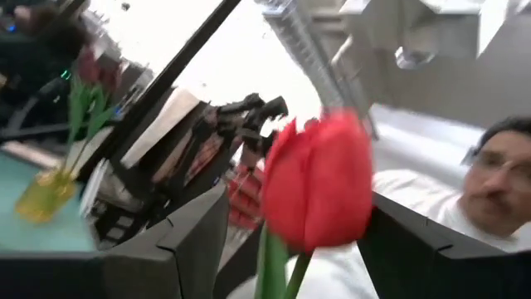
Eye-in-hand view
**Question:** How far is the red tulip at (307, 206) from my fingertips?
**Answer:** My estimate: 2.4 centimetres.

